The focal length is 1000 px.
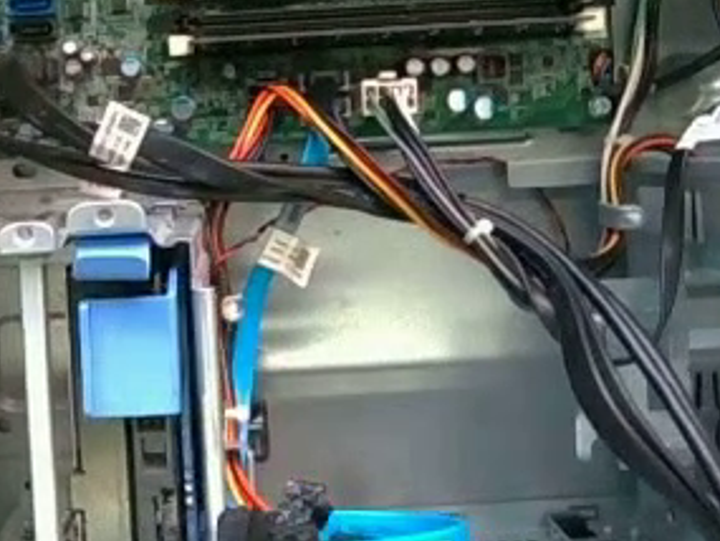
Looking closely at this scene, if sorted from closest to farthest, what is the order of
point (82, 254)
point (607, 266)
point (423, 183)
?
point (82, 254), point (423, 183), point (607, 266)

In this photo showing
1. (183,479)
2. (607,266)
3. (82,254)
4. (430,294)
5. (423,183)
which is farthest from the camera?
(430,294)

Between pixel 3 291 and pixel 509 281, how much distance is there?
184mm

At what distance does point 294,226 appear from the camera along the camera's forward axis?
12.67 inches

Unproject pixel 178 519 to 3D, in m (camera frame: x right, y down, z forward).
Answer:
(-0.042, 0.056, 0.231)

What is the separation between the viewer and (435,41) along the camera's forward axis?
354mm

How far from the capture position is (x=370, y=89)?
33.7 centimetres

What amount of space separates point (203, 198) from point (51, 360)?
0.297 feet

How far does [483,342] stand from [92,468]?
19.9 centimetres

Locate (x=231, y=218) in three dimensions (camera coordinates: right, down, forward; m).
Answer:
(-0.041, -0.016, 0.316)

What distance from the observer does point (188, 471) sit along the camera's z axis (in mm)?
231

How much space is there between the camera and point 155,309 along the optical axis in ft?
0.718

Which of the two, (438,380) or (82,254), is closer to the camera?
(82,254)

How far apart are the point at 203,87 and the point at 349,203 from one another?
0.080 meters

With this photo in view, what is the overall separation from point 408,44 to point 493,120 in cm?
4.2

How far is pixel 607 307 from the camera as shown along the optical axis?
30.3 centimetres

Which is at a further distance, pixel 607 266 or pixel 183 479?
pixel 607 266

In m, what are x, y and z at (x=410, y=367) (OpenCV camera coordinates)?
(0.018, 0.036, 0.389)

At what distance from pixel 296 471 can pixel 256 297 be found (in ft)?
0.310

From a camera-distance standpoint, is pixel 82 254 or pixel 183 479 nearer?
pixel 82 254

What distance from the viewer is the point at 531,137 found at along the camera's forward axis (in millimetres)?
377

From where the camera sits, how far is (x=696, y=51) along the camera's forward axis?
0.380 meters

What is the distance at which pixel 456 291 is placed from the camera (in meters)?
0.389
